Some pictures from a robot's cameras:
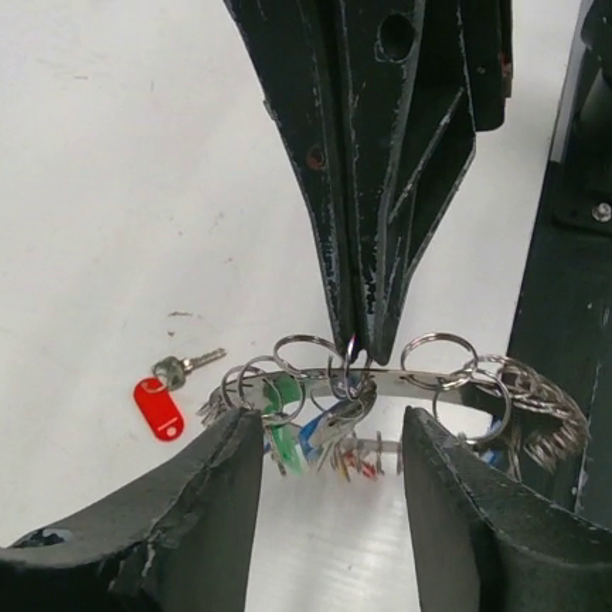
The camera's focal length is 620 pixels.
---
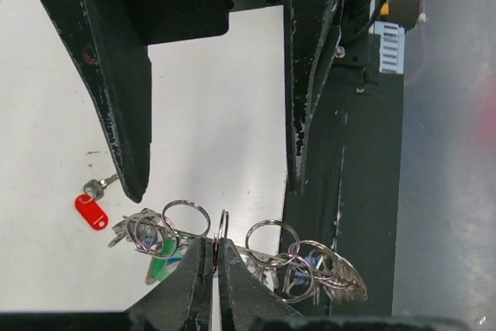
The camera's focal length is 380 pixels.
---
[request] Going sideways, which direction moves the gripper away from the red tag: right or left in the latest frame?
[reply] right
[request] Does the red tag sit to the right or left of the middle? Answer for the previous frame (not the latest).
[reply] left
